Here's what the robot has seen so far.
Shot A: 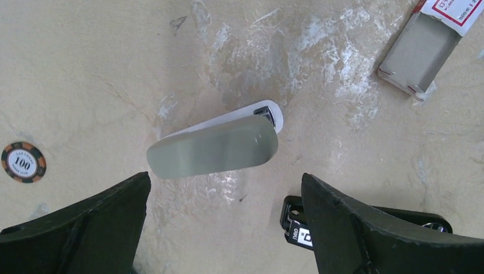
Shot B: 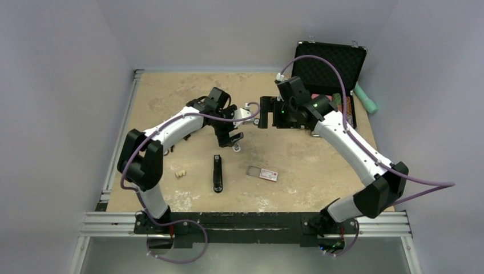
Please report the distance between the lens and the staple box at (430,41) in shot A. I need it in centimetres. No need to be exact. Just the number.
19

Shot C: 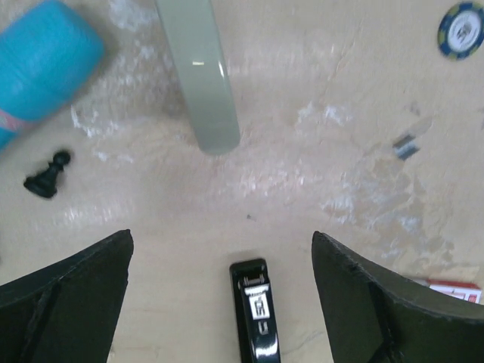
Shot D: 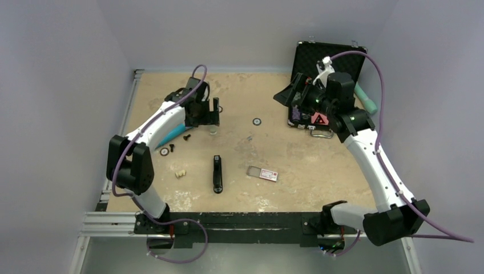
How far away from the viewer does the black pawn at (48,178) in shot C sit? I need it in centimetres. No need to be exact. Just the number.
22

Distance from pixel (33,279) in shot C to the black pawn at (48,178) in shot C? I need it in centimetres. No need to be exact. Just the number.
15

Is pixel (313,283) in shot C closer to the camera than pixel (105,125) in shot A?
no

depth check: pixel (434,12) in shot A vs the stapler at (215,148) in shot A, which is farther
pixel (434,12) in shot A

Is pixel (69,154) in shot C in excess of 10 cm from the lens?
yes

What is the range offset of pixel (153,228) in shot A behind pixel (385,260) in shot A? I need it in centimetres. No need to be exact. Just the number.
19

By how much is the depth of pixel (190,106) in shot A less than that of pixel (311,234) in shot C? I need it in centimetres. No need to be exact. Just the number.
6

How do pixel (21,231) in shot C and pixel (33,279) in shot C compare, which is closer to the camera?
pixel (33,279) in shot C

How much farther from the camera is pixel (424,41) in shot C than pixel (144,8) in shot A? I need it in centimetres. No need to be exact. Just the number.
4

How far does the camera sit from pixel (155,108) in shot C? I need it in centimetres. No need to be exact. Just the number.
22

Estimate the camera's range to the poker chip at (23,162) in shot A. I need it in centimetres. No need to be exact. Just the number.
24

